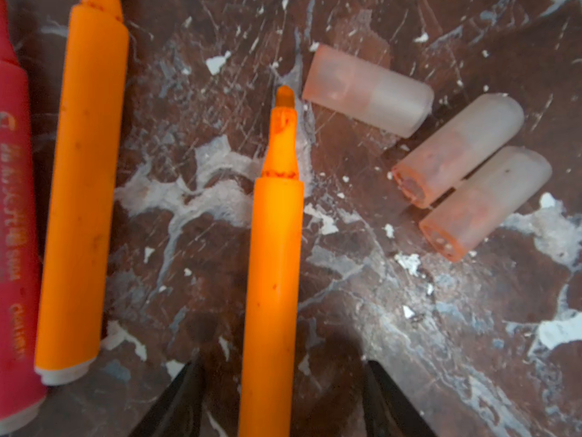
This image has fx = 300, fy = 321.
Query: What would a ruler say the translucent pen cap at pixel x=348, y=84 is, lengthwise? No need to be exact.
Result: 4 centimeters.
